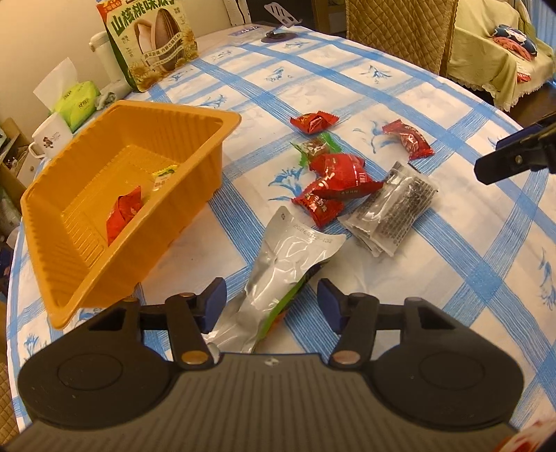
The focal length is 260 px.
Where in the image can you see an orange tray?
(215, 146)

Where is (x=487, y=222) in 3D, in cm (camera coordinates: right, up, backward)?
(18.6, -0.2, -16.6)

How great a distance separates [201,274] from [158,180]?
118 mm

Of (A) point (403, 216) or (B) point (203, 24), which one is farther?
(B) point (203, 24)

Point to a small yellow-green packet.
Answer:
(164,174)

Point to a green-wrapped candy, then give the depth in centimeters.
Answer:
(316, 146), 23.1 centimeters

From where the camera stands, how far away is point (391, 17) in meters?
0.591

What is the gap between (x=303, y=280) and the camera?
156mm

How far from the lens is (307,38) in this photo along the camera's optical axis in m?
0.473

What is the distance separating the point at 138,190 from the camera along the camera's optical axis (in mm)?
246

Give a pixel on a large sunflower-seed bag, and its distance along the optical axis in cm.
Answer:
(152, 42), 42.1 cm

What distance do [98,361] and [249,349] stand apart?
10.6 cm

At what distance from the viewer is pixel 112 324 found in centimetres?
7.5

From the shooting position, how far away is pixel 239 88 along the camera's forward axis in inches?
14.40

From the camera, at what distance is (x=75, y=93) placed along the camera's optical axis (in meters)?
0.461

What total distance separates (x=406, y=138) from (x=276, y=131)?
14.0cm

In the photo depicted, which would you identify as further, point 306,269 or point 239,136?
point 239,136

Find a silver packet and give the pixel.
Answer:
(288, 264)

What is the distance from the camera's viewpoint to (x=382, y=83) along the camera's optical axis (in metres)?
0.308

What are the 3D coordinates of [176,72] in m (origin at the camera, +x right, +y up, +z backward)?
(-0.218, 0.338, -0.499)

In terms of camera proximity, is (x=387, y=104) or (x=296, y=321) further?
(x=387, y=104)

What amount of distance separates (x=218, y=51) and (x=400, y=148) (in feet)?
1.682

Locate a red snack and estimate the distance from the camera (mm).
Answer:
[123,214], 213 mm
